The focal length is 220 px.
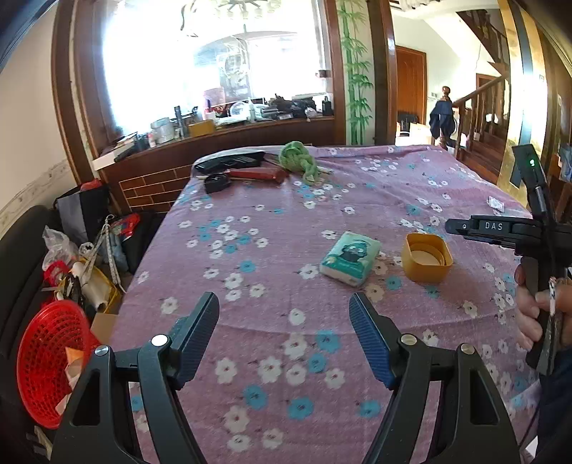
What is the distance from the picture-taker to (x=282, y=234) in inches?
13.45

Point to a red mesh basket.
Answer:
(50, 357)

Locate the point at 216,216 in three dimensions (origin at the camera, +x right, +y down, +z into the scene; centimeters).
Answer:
(-13.0, -4.0, 40.7)

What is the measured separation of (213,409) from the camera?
0.479 feet

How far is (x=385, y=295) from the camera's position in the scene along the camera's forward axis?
0.230 meters

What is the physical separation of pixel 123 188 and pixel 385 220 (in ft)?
3.874

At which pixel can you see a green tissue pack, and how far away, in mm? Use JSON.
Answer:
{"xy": [351, 259], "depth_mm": 254}

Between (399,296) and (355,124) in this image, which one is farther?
(355,124)

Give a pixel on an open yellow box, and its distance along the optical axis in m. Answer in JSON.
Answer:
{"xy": [428, 257], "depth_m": 0.262}

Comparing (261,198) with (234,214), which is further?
(261,198)

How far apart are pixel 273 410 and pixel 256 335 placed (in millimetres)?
82

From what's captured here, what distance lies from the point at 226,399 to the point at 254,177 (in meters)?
0.453

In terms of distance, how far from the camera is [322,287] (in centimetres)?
25.3

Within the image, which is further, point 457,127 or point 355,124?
point 457,127

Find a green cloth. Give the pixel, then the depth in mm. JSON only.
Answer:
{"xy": [299, 161], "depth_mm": 508}

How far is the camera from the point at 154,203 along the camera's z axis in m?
0.950

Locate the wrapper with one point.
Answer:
[496,204]

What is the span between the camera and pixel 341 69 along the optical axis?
666 millimetres

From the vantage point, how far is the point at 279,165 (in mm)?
576

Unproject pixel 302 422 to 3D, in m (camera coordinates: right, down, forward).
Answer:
(0.015, 0.155, 0.135)

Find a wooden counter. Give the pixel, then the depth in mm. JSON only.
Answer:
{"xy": [215, 143], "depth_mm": 784}

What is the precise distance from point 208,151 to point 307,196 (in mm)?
575

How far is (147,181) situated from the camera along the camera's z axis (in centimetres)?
87.4
